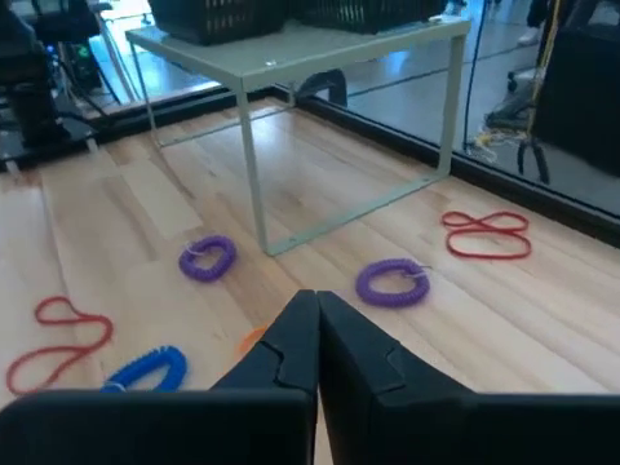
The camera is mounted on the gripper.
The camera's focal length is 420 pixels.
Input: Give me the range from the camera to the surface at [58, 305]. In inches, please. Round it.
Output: 13 in
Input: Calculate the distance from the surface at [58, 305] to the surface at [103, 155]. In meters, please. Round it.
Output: 0.31 m
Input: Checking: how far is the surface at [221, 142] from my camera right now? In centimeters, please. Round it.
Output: 58 cm
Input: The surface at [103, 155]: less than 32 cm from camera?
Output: no
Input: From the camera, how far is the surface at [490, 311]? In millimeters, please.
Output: 297 mm
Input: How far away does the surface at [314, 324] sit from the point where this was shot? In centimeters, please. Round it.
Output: 8 cm
